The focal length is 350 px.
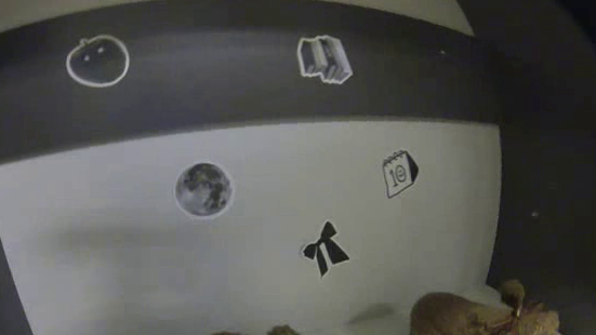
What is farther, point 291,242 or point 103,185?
point 291,242

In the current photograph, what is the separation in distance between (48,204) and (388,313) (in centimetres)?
33.6

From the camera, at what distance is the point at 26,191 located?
190 millimetres

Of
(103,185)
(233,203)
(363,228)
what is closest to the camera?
(103,185)

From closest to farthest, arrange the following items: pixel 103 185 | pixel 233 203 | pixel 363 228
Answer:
pixel 103 185
pixel 233 203
pixel 363 228

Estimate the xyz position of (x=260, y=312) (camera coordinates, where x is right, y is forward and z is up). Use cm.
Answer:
(-2.6, 26.8, -13.7)

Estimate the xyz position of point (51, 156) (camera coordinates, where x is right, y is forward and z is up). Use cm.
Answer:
(-16.7, 19.8, 1.7)

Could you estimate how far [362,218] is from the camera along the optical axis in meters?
0.292

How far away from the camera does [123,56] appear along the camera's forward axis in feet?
0.700

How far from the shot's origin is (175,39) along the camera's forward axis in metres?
0.226

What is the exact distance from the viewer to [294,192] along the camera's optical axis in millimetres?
267

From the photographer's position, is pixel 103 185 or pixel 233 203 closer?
pixel 103 185

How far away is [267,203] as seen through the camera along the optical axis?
0.259 metres

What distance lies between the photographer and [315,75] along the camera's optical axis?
26.5 centimetres

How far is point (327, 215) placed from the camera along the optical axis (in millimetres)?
279

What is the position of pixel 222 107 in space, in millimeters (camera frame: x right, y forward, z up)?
(-50, 241, 49)

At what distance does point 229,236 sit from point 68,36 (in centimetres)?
20.9

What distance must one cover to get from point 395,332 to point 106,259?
27.7cm

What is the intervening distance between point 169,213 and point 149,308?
92 millimetres

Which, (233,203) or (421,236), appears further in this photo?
(421,236)

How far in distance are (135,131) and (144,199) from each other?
0.184ft

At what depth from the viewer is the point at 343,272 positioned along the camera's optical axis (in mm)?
293

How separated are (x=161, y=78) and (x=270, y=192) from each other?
122mm
